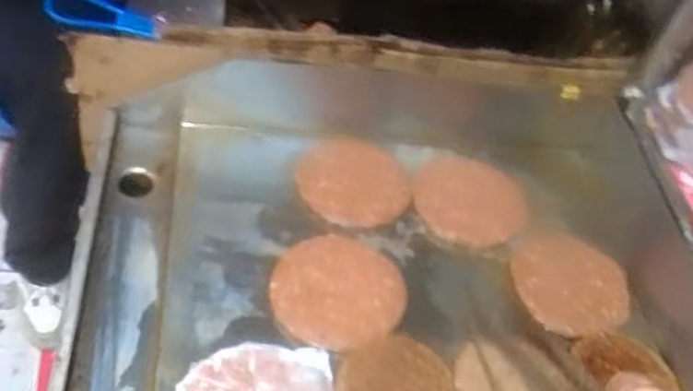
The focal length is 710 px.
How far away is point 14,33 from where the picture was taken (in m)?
0.963

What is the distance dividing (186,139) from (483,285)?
294 mm

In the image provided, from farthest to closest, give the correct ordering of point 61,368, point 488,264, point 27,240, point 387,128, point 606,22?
1. point 27,240
2. point 606,22
3. point 387,128
4. point 488,264
5. point 61,368

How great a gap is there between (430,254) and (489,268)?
51 millimetres

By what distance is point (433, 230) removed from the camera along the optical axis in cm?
62.4

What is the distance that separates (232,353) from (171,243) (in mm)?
118

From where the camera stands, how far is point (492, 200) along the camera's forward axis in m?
0.638

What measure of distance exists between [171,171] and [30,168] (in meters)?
0.709

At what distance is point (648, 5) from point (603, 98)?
0.857 ft

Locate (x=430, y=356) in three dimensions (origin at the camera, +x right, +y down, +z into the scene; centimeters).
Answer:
(6.2, 11.9, 52.8)

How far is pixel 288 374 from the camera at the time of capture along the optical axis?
501 millimetres

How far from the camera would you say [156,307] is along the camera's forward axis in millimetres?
535

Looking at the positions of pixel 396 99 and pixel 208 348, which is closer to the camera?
pixel 208 348

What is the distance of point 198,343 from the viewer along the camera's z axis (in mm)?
522

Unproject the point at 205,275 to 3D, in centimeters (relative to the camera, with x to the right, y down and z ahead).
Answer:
(-11.1, 6.2, 55.8)

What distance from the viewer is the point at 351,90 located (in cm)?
64.4

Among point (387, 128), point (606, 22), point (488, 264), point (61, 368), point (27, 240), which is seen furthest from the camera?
point (27, 240)

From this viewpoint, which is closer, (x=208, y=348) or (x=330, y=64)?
(x=208, y=348)

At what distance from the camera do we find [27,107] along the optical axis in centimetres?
103.2

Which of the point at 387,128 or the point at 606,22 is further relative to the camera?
the point at 606,22

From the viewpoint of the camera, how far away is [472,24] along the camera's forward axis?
938mm

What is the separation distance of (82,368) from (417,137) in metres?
0.361

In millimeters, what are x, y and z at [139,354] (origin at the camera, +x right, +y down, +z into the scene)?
(-148, 114, 510)
